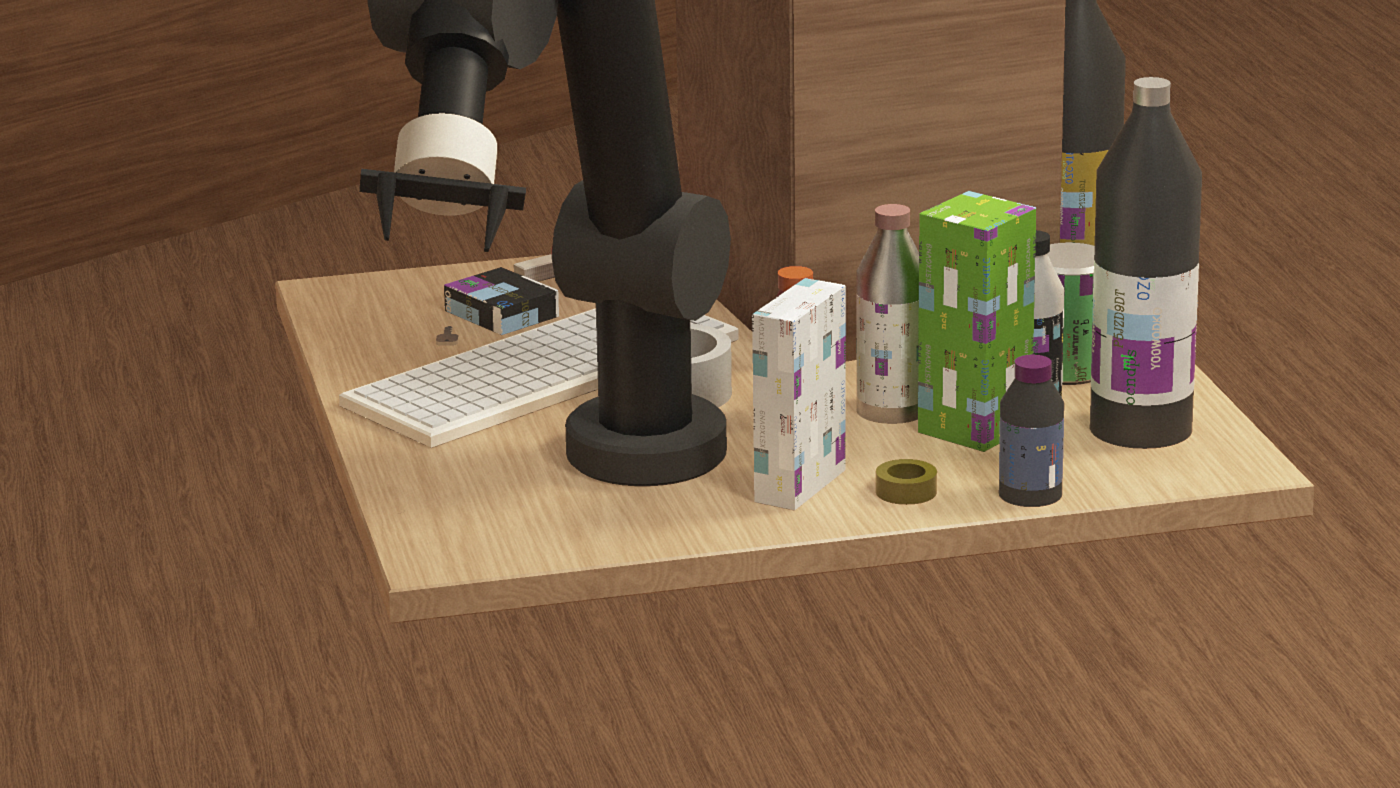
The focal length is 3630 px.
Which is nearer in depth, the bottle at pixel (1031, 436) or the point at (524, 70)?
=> The bottle at pixel (1031, 436) is closer.
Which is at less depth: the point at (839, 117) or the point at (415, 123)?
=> That would be the point at (415, 123).
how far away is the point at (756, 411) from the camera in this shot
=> Close to 2.96 m.
